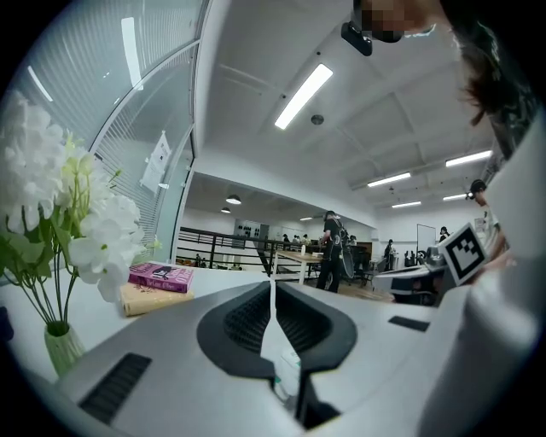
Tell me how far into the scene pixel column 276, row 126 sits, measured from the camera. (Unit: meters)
2.757 m
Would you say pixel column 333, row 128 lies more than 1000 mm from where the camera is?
yes
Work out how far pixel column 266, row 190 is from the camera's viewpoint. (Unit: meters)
3.054 m
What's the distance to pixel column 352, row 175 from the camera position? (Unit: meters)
4.136 m
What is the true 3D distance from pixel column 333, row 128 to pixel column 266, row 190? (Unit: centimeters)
226.8 cm
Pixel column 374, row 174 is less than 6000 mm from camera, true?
yes
